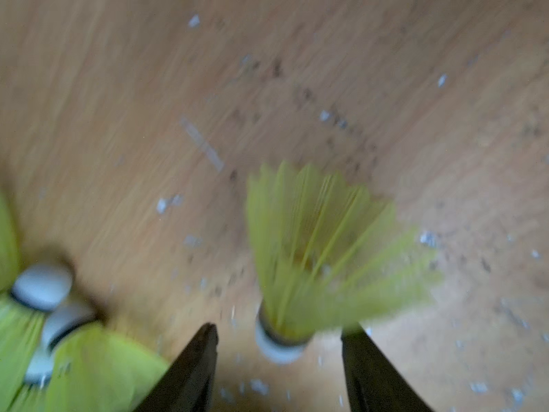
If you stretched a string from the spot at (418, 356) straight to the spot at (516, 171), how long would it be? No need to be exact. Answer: about 8 cm
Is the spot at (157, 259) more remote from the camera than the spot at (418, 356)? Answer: yes
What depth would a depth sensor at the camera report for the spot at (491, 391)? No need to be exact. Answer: about 10 cm
